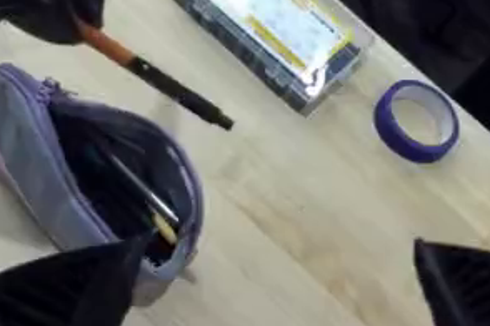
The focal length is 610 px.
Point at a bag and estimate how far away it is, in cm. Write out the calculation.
Pixel: (37, 148)
Opposite edges: (45, 231), (129, 113)
Span in pixels = √((129 − 45)² + (231 − 113)²) = 145 px
Physical span ≈ 11.3 cm
Depth = focal length × physical span ÷ span in pixels = 610 × 11.3 ÷ 145 = 47.5 cm
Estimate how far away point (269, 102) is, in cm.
64.4
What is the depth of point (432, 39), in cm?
211.5
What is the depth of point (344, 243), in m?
0.60
